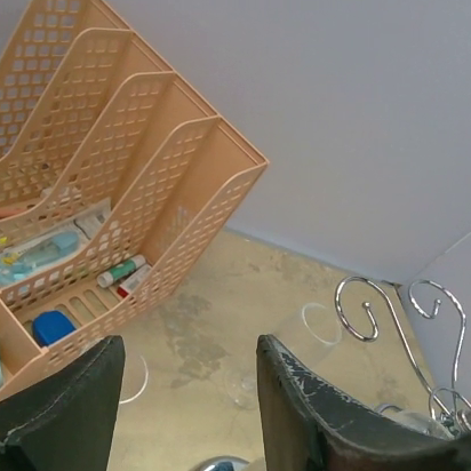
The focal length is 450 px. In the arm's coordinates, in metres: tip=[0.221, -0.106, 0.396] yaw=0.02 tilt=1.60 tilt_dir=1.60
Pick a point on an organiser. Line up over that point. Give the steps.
Organiser: pixel (119, 129)
Spot straight below the gripper: below the image
Gap right in the image ≈ -0.024 m
Gap up in the image ≈ 0.410 m
Image right, in the arm's axes = (cos(yaw), sin(yaw)) = (cos(0.02), sin(0.02)) = (1.000, 0.020)
Image up, in the arm's axes = (-sin(yaw), cos(yaw)) = (-0.020, 1.000)
Move = gap right * image right + gap up * image up = -0.024 * (1.000, 0.020) + 0.410 * (-0.020, 1.000) = (-0.032, 0.410) m
New position = tip + move = (0.221, -0.106) + (-0.032, 0.410) = (0.189, 0.304) m
Length of the move = sqrt((-0.032)^2 + 0.410^2) = 0.411 m
Lined up to begin with (within 0.02 m)? 0.411 >= 0.02, so no
